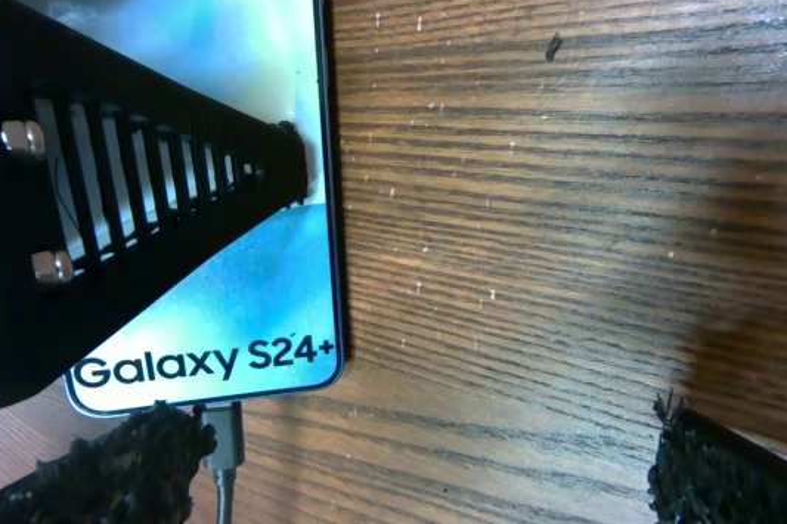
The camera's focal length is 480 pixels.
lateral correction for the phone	left
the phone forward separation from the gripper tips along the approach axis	0.05 m
